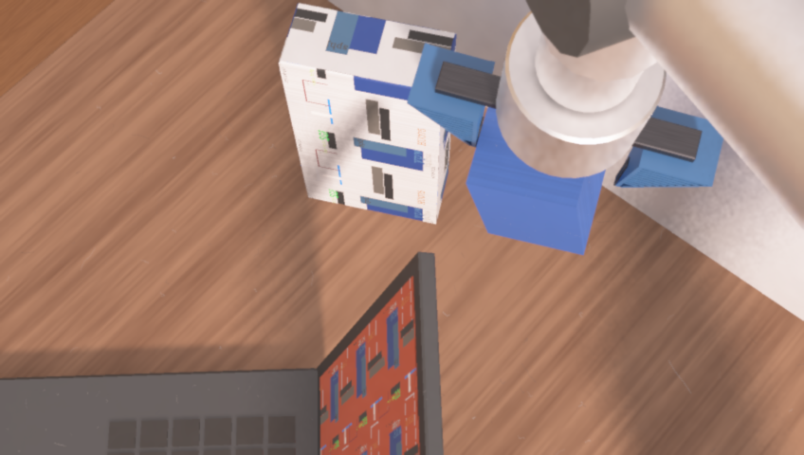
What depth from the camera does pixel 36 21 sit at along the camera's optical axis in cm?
164.6

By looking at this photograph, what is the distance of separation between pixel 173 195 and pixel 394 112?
0.206m

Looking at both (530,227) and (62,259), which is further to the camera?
(62,259)

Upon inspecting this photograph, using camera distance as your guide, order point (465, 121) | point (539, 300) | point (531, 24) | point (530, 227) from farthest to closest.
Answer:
point (539, 300) > point (530, 227) > point (465, 121) > point (531, 24)

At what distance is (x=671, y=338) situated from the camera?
690 millimetres

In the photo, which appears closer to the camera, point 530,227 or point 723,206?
point 530,227

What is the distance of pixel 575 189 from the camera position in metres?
0.533

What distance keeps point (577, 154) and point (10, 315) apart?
1.373 feet

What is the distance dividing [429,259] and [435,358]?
0.153 feet

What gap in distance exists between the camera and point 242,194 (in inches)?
28.83

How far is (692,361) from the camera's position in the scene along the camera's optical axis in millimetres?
685

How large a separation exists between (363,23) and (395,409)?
0.204 metres

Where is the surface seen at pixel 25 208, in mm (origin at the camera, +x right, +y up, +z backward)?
(-249, 13, -731)

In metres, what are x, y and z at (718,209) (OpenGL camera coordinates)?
(0.188, 0.010, -0.658)

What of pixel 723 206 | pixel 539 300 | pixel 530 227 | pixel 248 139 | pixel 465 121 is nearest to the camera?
pixel 465 121

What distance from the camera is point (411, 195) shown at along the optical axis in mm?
689

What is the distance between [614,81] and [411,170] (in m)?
0.268

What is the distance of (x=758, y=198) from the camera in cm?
61.9

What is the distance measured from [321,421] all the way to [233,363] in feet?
0.248

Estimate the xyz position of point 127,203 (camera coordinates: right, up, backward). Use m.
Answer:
(-0.181, 0.016, -0.731)

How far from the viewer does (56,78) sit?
76.9cm

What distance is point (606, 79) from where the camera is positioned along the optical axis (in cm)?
38.5

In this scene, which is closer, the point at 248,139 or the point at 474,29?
the point at 474,29
